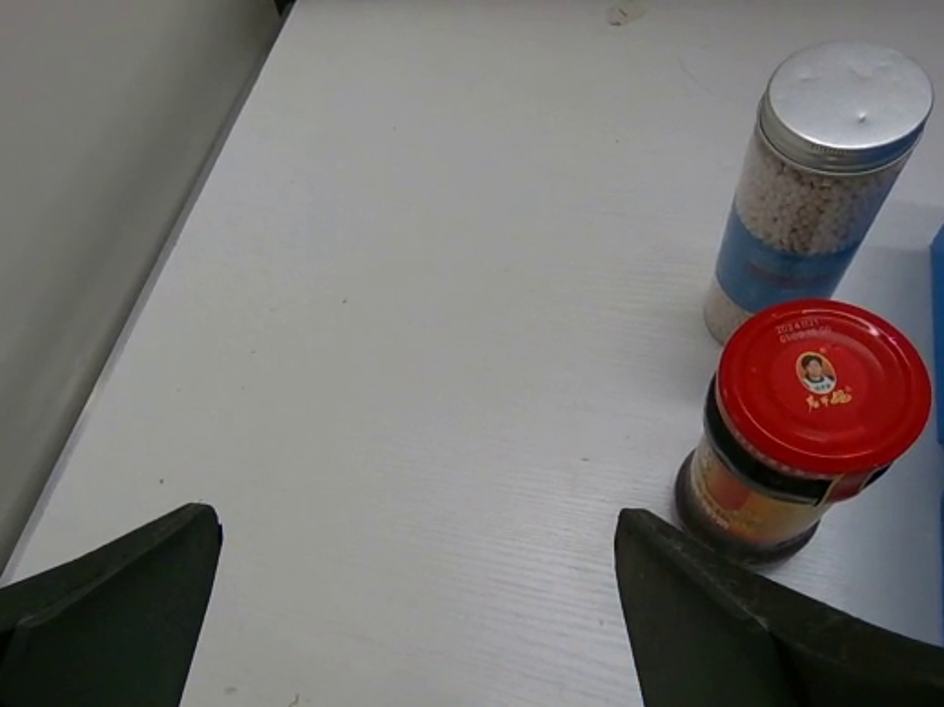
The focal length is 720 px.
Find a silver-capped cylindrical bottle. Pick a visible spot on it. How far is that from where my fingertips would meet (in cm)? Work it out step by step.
Where the fingertips would meet: at (412, 523), depth ≈ 14.9 cm
Silver-capped cylindrical bottle: at (817, 179), depth ≈ 27.3 cm
Ahead = object depth - fingertip depth = 27.3 - 14.9 = 12.4 cm
Right of the fingertips ≈ 15.1 cm
Down from the fingertips ≈ -11.8 cm
Total distance = √(ahead² + right² + down²) = √(12.4² + 15.1² + (-11.8)²) = 22.8 cm
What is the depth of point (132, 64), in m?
0.497
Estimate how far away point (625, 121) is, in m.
0.474
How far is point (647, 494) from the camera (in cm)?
36.8
